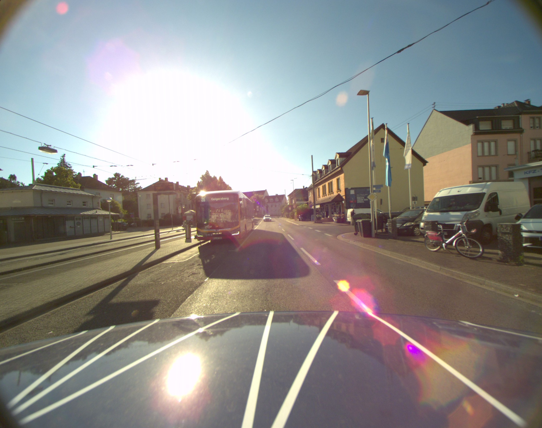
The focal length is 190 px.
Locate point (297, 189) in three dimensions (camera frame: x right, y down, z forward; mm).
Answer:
(10366, -10848, 78245)

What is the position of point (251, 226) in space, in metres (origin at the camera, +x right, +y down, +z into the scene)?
(-1.94, 0.96, 17.92)

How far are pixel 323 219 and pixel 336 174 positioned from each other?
740 centimetres

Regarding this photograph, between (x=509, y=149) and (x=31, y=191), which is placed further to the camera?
(x=509, y=149)

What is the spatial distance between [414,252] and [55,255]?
18.3m

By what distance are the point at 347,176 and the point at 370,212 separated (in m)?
6.13

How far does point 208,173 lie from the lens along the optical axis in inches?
2129

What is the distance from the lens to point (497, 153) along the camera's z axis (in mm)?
26268

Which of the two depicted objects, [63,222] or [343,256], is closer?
[343,256]

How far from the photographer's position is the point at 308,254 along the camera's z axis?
7866 millimetres

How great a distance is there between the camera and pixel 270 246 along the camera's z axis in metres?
10.2

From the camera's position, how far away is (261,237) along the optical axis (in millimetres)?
14325

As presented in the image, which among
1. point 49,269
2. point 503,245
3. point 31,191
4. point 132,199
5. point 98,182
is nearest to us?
point 503,245

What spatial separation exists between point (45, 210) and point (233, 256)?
2619cm

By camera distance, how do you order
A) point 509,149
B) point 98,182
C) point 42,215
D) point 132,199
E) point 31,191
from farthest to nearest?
point 132,199 → point 98,182 → point 509,149 → point 31,191 → point 42,215

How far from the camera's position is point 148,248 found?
38.2 feet

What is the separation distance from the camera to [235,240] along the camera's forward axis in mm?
10754

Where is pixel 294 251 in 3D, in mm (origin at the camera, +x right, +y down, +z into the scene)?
(1033, 1604, 8718)

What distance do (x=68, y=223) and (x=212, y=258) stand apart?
25.3 meters

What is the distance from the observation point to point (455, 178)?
2856cm

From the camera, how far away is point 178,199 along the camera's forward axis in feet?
192

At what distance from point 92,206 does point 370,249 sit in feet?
116

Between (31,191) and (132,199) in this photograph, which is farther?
(132,199)
